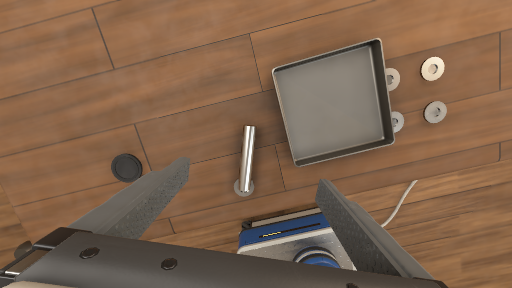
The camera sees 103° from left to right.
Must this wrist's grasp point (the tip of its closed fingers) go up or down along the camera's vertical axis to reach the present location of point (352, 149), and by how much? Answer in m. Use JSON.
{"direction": "up", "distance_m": 0.026}

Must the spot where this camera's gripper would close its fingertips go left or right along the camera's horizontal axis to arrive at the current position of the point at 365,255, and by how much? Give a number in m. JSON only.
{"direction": "right", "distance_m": 0.064}

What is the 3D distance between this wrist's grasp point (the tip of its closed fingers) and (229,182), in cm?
17.1

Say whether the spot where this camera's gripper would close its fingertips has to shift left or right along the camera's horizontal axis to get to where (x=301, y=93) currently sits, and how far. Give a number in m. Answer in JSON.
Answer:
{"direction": "right", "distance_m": 0.075}

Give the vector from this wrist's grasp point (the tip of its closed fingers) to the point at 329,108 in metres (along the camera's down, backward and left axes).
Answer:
(-0.093, -0.128, -0.122)

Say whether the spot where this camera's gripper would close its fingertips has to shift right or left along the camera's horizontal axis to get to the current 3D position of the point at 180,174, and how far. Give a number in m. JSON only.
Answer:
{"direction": "left", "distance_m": 0.063}

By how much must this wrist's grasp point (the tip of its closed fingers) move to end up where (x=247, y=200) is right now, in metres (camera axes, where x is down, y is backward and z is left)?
(0.068, -0.169, 0.014)

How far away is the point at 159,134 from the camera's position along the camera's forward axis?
349mm

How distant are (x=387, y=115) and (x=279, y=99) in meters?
0.17

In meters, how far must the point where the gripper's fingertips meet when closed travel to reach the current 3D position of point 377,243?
0.12

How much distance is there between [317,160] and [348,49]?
17.6 centimetres

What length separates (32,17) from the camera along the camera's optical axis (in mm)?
311

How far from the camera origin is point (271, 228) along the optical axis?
1.03m

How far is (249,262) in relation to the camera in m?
0.07

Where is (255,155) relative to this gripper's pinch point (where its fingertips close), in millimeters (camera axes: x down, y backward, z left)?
(-15, -152, -1)

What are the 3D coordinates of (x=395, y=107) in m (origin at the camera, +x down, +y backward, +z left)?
(-0.061, -0.341, -0.232)

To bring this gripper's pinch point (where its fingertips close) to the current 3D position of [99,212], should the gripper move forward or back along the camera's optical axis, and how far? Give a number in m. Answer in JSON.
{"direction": "back", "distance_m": 0.108}

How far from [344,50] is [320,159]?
0.17m

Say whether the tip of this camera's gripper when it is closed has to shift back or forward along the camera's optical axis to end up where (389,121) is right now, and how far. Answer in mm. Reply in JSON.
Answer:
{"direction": "forward", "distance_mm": 110}

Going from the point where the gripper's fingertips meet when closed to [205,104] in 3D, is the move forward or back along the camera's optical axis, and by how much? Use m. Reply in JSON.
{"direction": "forward", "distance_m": 0.133}
